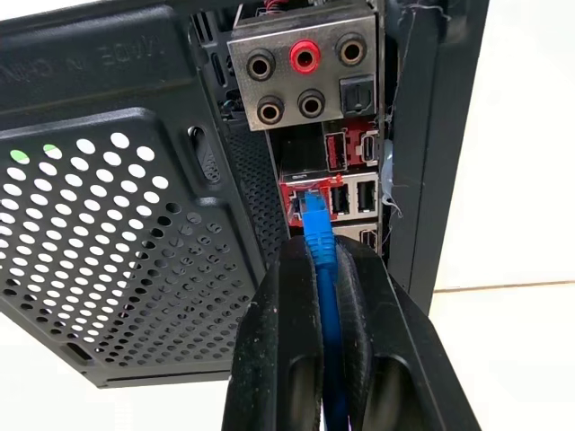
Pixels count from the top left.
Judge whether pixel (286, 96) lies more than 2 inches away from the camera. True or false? true
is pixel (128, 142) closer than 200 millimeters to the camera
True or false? true
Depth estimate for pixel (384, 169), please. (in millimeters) 111 millimeters
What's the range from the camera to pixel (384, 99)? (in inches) 3.9 inches
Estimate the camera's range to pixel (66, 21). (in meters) 0.079 meters
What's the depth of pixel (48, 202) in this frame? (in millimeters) 113 millimeters
